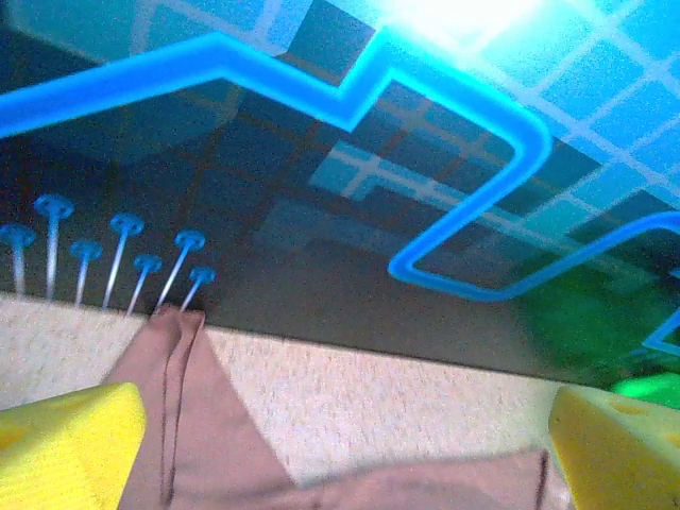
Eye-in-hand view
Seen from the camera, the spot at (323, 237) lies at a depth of 0.26 m.
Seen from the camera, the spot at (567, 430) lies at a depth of 0.09 m.
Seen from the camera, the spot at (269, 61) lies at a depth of 0.16 m.
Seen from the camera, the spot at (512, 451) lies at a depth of 0.49 m.
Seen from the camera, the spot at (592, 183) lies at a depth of 0.23 m.
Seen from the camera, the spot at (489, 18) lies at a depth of 0.15 m.
